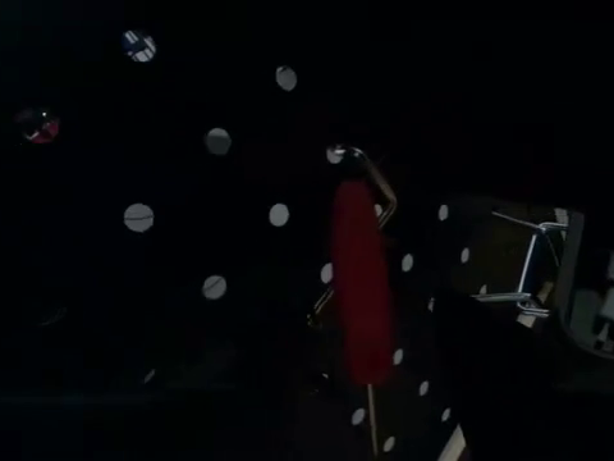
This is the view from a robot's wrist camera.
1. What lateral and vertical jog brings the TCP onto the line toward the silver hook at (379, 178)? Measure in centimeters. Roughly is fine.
1 cm right, 2 cm up
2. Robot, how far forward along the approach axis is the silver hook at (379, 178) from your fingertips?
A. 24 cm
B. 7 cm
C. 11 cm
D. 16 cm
B.
